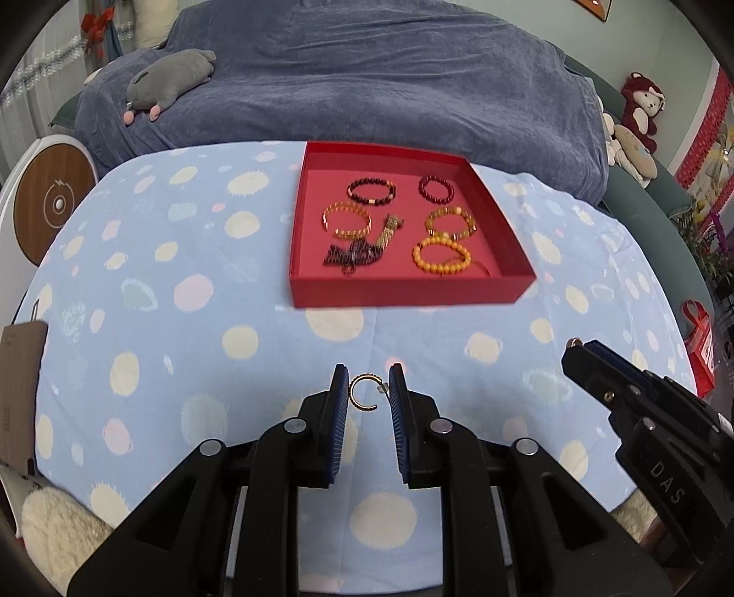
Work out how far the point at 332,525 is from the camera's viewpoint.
15.8 cm
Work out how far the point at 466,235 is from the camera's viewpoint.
33.8 cm
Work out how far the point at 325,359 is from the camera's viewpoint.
23.2 cm
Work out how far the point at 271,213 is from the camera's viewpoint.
32.3 cm
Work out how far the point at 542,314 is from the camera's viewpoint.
28.9 cm
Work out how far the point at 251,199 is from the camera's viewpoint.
33.6 cm
